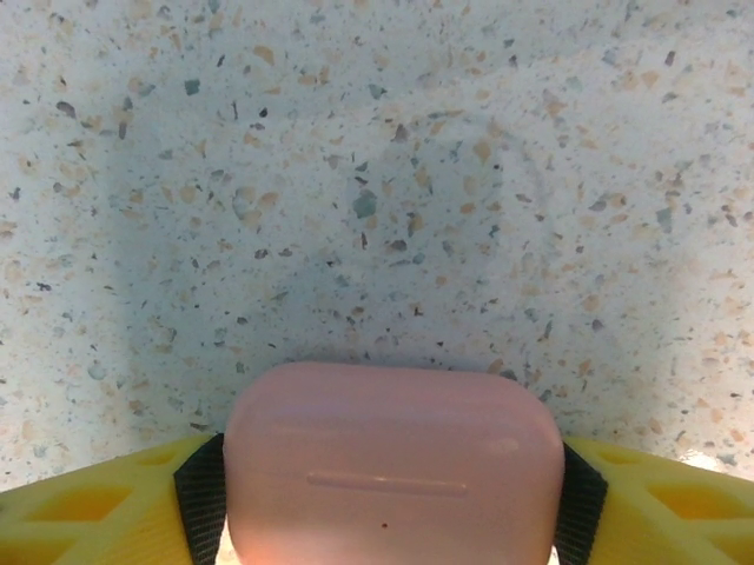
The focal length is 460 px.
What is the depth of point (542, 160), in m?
0.083
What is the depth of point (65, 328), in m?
0.096
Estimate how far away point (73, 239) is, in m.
0.093
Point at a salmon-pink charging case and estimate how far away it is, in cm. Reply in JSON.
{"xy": [359, 465], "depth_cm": 7.6}
